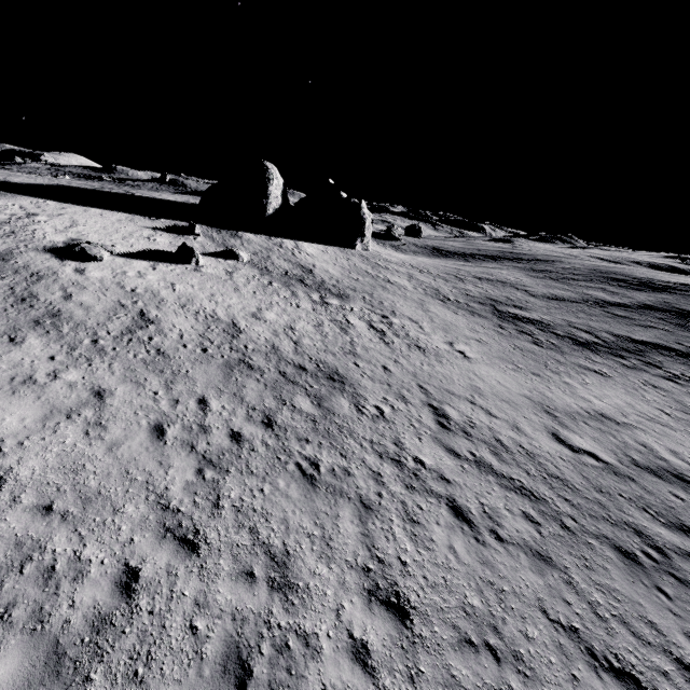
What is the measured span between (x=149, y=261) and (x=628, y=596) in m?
24.4

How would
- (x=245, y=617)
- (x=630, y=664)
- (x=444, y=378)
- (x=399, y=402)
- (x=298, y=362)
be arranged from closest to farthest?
(x=245, y=617), (x=630, y=664), (x=399, y=402), (x=298, y=362), (x=444, y=378)

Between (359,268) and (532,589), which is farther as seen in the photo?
(359,268)

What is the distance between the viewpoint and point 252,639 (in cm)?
553

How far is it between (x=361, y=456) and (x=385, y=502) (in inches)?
65.3

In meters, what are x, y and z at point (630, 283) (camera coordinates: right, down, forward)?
(40.06, -8.71, 48.47)

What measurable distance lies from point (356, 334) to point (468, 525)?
12.1 m

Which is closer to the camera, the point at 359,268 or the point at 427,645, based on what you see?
the point at 427,645

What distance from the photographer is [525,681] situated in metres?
5.77

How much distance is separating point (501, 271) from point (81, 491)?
59425mm

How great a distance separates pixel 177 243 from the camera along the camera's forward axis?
25.1 meters

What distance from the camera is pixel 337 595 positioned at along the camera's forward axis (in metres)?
6.42

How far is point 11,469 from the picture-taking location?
7.18 metres

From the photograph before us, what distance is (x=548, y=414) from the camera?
1472 cm

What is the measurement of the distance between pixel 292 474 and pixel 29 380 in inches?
308

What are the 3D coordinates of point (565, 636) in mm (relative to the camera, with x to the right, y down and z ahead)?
(4181, 5531, 6543)

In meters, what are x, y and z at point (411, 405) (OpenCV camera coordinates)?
(2.58, 2.37, 13.41)

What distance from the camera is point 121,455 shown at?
26.8 ft

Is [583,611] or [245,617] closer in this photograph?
[245,617]

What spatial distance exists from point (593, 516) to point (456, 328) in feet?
51.1

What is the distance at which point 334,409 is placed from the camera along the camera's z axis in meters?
12.0

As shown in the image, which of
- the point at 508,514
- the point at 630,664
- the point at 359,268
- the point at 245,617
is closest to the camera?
the point at 245,617

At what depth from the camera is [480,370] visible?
707 inches
